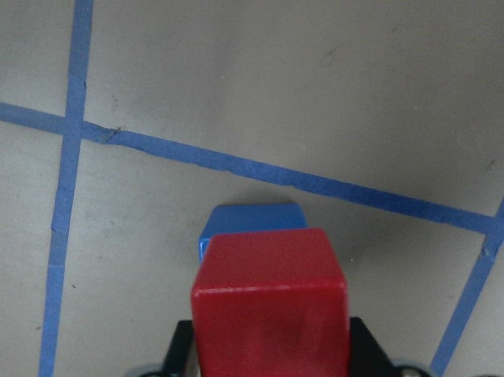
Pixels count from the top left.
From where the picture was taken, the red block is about 0.118 m away.
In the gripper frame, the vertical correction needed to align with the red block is 0.028 m up.
